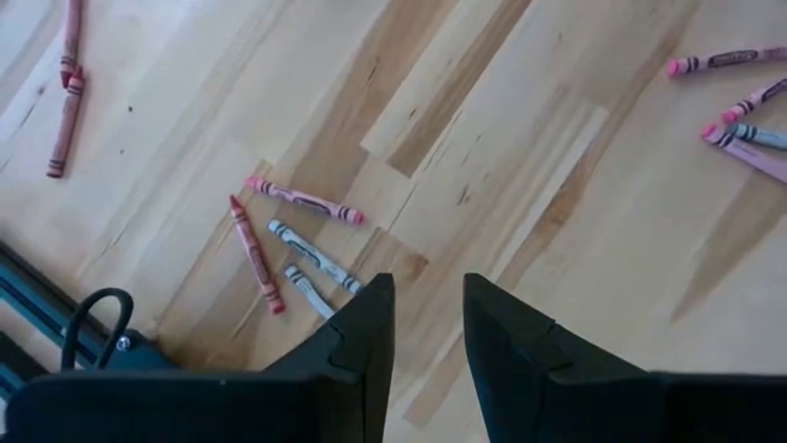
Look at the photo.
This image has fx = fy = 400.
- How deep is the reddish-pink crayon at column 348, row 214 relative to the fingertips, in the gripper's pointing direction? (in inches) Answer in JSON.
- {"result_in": 6.7}
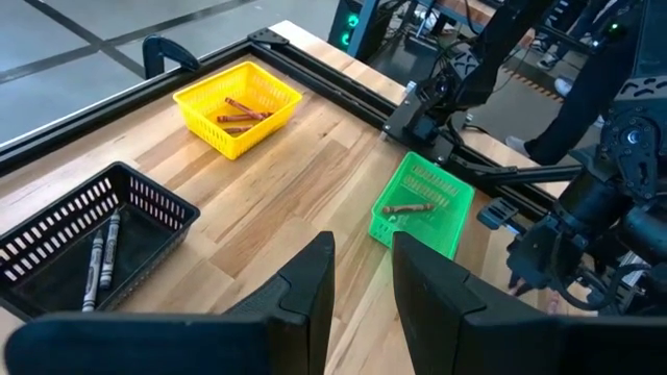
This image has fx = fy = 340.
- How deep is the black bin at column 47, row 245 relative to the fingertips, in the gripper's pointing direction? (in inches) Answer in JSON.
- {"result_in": 7.3}
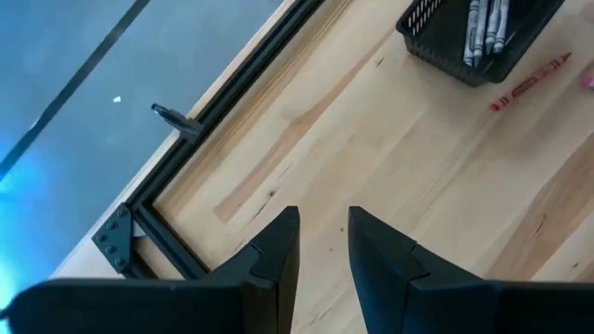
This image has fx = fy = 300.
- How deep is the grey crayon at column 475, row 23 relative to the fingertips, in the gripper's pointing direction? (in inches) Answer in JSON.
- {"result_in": 10.3}
